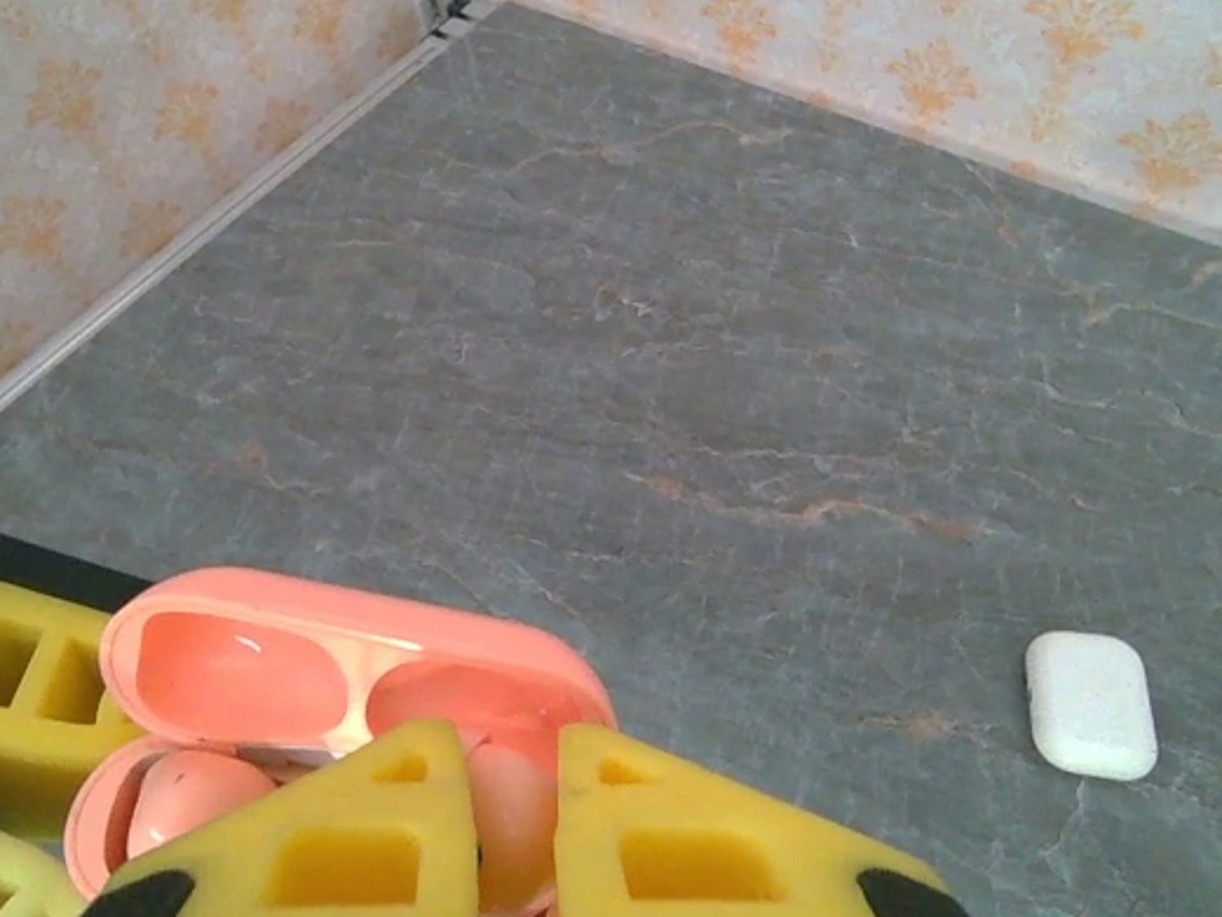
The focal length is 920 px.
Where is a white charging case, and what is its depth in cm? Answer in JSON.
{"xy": [1091, 704], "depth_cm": 37.3}
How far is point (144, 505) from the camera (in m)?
0.529
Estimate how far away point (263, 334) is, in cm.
59.1
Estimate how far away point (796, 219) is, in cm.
57.7
